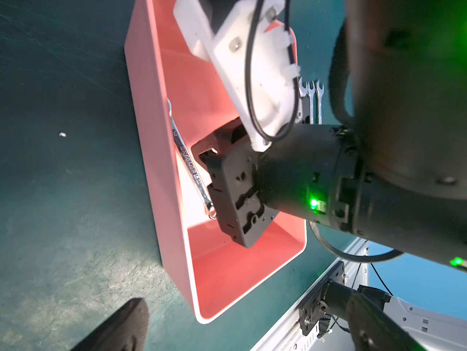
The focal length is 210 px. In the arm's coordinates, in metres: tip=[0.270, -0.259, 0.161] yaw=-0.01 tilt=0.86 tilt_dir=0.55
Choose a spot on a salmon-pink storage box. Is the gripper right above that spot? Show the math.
Salmon-pink storage box: at (216, 271)
Going straight down, the gripper lands at: (181, 246)
Error right in the picture ≈ 0.060 m
Error up in the picture ≈ -0.053 m
Picture right, in the arm's axes = (cos(yaw), sin(yaw)) = (cos(-0.01), sin(-0.01)) = (1.000, -0.010)
Picture up, in the arm's axes = (-sin(yaw), cos(yaw)) = (0.010, 1.000)
Move = error right × picture right + error up × picture up = 0.060 × (1.000, -0.010) + (-0.053) × (0.010, 1.000) = (0.059, -0.054) m
Goal = tip + move = (0.270, -0.259) + (0.059, -0.054) = (0.329, -0.313) m
Distance to move = √(0.059² + (-0.054)²) = 0.080 m
Lined up (within 0.02 m)? 0.080 ≥ 0.02, so no
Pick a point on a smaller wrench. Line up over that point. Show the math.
Smaller wrench: at (310, 87)
Going straight down, the gripper lands at: (181, 246)
Error right in the picture ≈ 0.291 m
Error up in the picture ≈ 0.182 m
Picture right, in the arm's axes = (cos(yaw), sin(yaw)) = (cos(-0.01), sin(-0.01)) = (1.000, -0.010)
Picture up, in the arm's axes = (-sin(yaw), cos(yaw)) = (0.010, 1.000)
Move = error right × picture right + error up × picture up = 0.291 × (1.000, -0.010) + 0.182 × (0.010, 1.000) = (0.293, 0.179) m
Goal = tip + move = (0.270, -0.259) + (0.293, 0.179) = (0.563, -0.080) m
Distance to move = √(0.293² + 0.179²) = 0.343 m
Lined up before the move (within 0.02 m)? 0.343 ≥ 0.02, so no
